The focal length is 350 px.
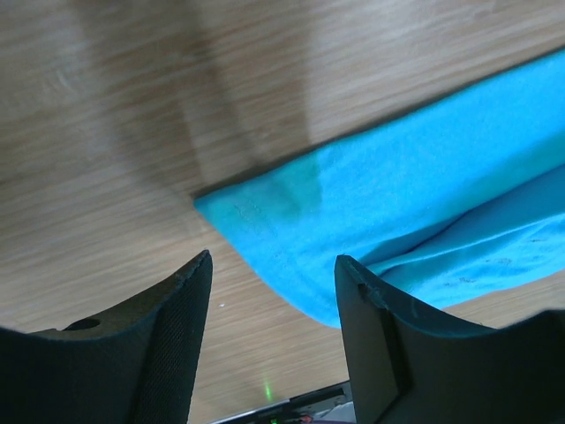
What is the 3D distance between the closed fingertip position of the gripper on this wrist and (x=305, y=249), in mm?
35

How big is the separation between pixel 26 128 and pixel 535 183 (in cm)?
21.4

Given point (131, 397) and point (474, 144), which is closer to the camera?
point (131, 397)

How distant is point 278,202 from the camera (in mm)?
151

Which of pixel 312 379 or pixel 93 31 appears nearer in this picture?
pixel 93 31

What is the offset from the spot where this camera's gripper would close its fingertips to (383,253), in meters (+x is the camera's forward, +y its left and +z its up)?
(0.049, -0.061, -0.004)

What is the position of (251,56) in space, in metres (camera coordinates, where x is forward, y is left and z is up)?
(0.102, 0.010, 0.046)

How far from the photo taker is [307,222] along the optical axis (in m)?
0.166

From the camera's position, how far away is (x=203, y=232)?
0.521 ft

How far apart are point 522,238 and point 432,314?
147 millimetres

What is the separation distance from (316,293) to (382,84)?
137 millimetres

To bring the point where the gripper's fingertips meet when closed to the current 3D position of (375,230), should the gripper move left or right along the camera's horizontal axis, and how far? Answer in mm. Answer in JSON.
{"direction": "right", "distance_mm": 52}

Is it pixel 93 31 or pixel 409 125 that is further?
pixel 409 125

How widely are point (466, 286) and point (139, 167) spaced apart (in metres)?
0.214

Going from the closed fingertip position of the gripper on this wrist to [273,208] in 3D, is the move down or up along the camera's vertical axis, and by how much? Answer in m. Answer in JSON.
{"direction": "up", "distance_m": 0.020}

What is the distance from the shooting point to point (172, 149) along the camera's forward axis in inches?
4.76

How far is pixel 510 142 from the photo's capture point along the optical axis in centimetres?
15.4

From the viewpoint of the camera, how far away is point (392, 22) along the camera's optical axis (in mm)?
104

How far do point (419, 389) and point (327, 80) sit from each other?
92mm

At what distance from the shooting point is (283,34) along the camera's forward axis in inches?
3.91

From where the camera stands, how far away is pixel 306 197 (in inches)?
6.01

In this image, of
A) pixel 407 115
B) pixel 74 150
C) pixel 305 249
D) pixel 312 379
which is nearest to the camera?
pixel 74 150

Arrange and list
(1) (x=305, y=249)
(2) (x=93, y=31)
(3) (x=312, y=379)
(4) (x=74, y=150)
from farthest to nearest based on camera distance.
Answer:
(3) (x=312, y=379)
(1) (x=305, y=249)
(4) (x=74, y=150)
(2) (x=93, y=31)

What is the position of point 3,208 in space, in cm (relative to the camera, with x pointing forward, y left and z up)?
(12.4, 10.1, 0.2)

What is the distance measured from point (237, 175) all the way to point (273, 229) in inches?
1.44

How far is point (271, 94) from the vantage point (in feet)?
0.371

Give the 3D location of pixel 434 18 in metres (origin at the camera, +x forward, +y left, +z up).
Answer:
(0.105, -0.047, 0.060)
